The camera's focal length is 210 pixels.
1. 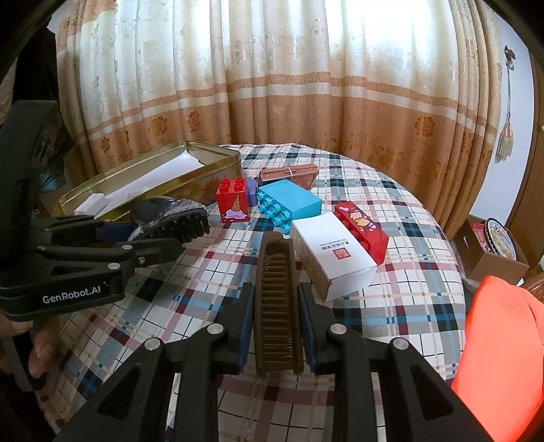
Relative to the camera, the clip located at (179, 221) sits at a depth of 14.7 centimetres.
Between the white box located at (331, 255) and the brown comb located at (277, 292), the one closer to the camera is the brown comb.
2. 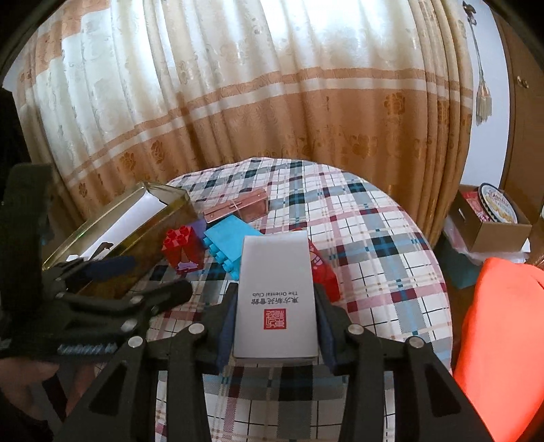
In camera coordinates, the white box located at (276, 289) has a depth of 10.3 centimetres.
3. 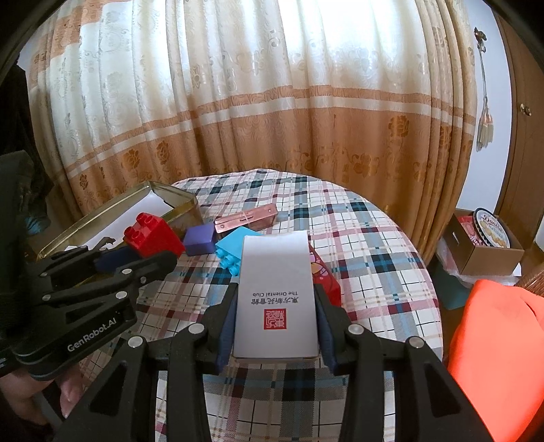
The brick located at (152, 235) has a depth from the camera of 13.7 centimetres.
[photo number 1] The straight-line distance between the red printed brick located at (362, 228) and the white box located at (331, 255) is 4.1 centimetres.
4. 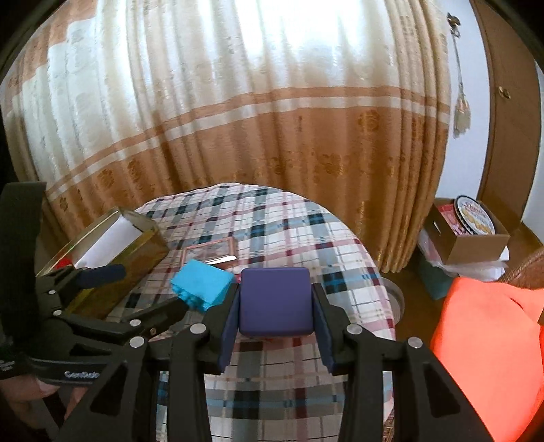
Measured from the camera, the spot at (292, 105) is 48.8 centimetres away.
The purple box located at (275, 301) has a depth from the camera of 10.3 centimetres.
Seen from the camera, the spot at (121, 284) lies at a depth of 21.1 centimetres.
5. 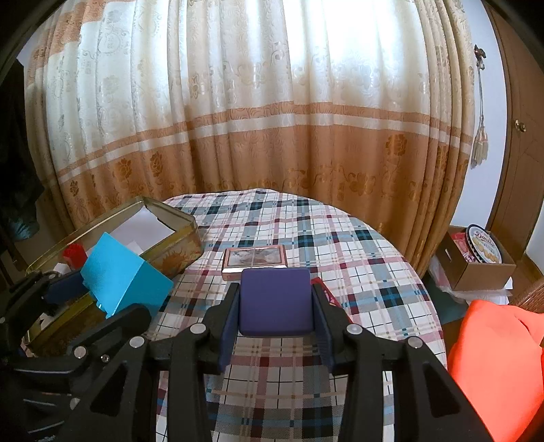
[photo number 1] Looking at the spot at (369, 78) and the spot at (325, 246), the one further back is the spot at (369, 78).
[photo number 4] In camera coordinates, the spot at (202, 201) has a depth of 38.8 centimetres.
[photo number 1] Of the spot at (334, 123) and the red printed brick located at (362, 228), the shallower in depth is the red printed brick located at (362, 228).
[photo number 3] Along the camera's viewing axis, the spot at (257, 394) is 10.2 centimetres out.
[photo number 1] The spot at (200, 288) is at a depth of 15.8 centimetres.
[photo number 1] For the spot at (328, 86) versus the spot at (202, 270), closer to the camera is the spot at (202, 270).
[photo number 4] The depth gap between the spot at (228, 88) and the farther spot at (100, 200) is 16.0 centimetres.
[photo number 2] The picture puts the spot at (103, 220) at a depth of 30.6 centimetres.
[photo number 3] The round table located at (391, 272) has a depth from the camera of 16.7 centimetres.
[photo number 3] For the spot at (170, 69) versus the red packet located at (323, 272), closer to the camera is the red packet located at (323, 272).
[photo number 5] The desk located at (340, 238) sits 26.4 centimetres from the camera.
